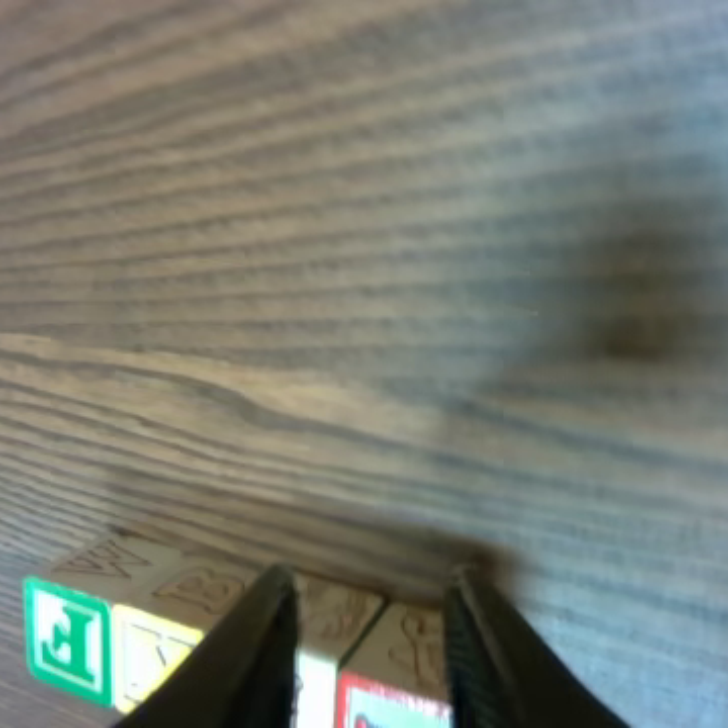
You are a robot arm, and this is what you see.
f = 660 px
**Question:** To get the tool pointing straight at the green block, which way do I go and by how much?
1. 3.0 inches right, then 2.2 inches up
2. 3.0 inches left, then 2.2 inches up
3. 3.0 inches right, then 2.2 inches down
4. 3.0 inches left, then 2.2 inches down
**Answer:** 4.

**Question:** Given the gripper's current pointing direction, how far ahead of the fingertips is the green block?
1. 1.4 inches
2. 0.7 inches
3. 2.0 inches
4. 1.0 inches
**Answer:** 3.

